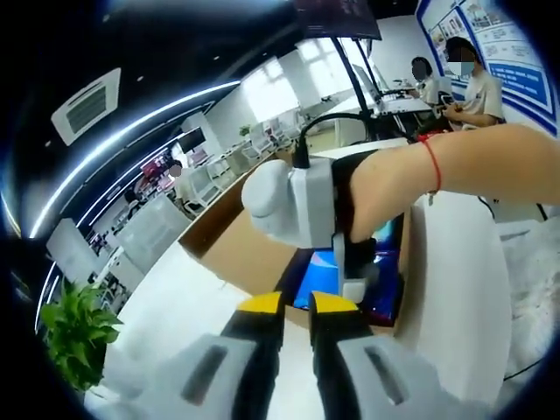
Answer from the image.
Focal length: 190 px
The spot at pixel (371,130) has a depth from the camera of 81 cm.
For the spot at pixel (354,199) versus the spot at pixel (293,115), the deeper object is the spot at pixel (293,115).
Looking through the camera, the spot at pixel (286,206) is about 14 cm away.
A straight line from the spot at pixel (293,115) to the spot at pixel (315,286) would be 445 cm long.
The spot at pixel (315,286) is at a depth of 23 cm.
